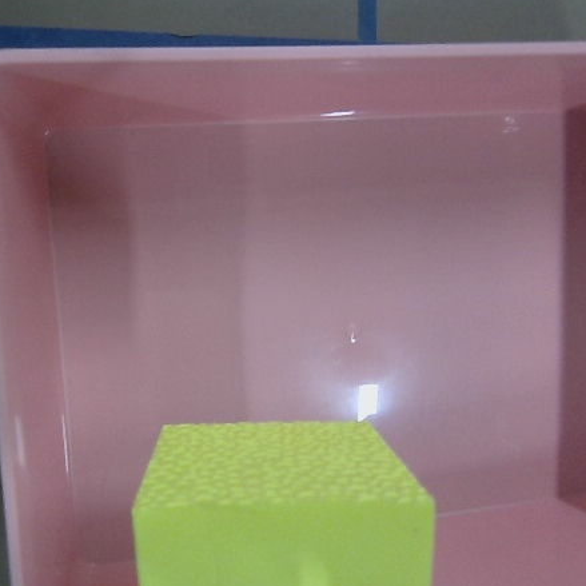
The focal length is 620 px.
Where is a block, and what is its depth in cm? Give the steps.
Location: (254, 511)
Edge pixels: (132, 513), (433, 513)
Apparent size = 433 − 132 = 301 px
Physical size ≈ 5.5 cm
Distance = focal length × physical size / apparent size = 620 × 5.5 / 301 = 11.3 cm
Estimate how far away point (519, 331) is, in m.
0.347
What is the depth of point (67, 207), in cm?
30.0
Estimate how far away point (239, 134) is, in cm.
31.0
